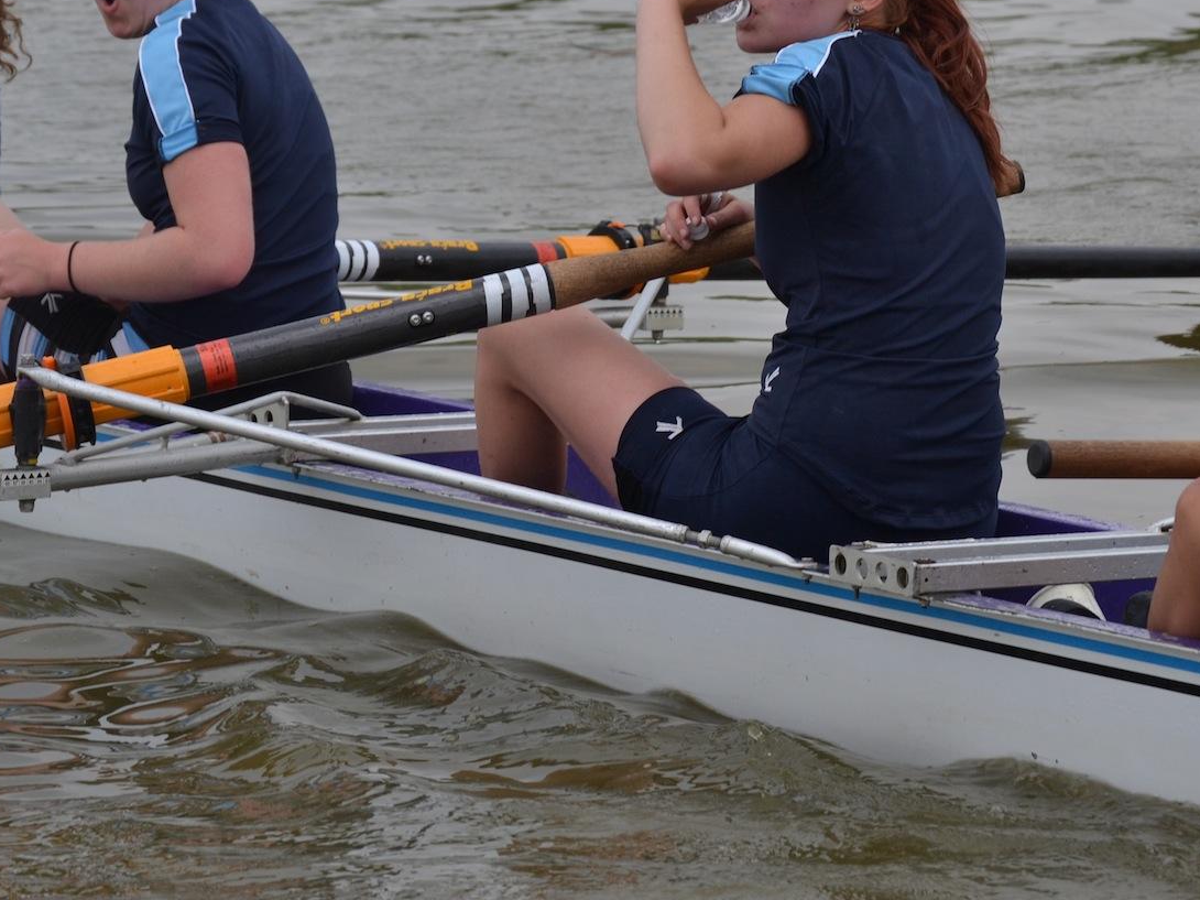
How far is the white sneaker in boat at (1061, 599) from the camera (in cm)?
947.7
